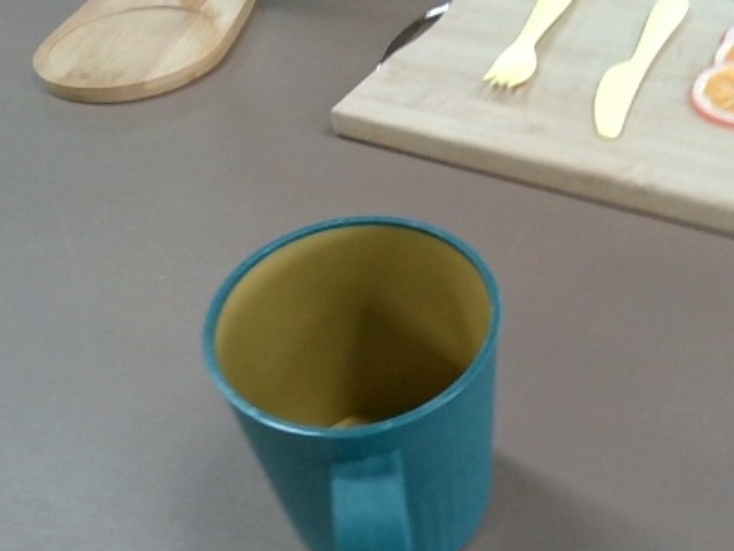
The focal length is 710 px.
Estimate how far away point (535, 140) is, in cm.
39.0
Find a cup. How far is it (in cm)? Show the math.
Pixel: (354, 332)
Edges: (300, 231), (468, 538)
Size in pixels = sqrt((468 - 300)**2 + (538 - 231)**2) = 350 px
Physical size ~ 11.5 cm
Depth = focal length * physical size / size in pixels = 710 * 11.5 / 350 = 23.3 cm
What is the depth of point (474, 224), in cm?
37.0
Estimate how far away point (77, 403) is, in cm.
30.5
